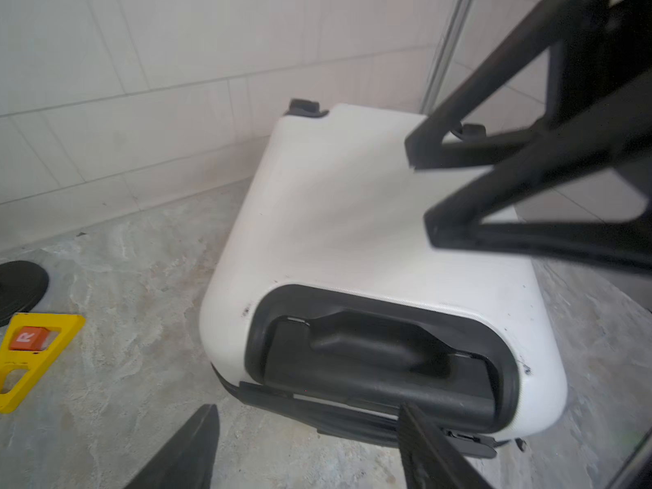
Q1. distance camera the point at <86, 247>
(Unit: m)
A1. Looking through the camera, the point at <86, 247> is about 0.466 metres away.

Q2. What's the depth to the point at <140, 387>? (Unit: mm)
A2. The distance between the lens and the point at <140, 387> is 346 millimetres.

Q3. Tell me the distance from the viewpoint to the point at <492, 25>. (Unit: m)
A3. The point at <492, 25> lies at roughly 0.630 metres from the camera.

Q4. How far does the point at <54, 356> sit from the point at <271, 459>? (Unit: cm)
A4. The straight-line distance between the point at <271, 459> and the point at <54, 356> is 32.5 centimetres.

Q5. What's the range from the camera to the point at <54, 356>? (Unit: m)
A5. The point at <54, 356> lies at roughly 0.353 metres from the camera.

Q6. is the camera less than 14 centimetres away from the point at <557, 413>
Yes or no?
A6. No.

